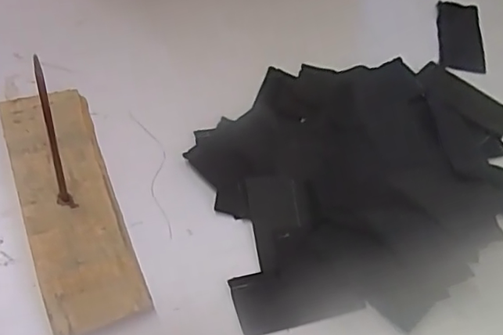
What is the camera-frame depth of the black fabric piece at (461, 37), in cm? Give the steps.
Edge pixels: (457, 2), (463, 71)
Real size across the line of sight ≈ 8.7 cm
Size in pixels = √((463 − 457)² + (71 − 2)²) = 69 px
Focal length ≈ 540 px
Distance = focal length × real size / size in pixels = 540 × 8.7 / 69 = 68.1 cm
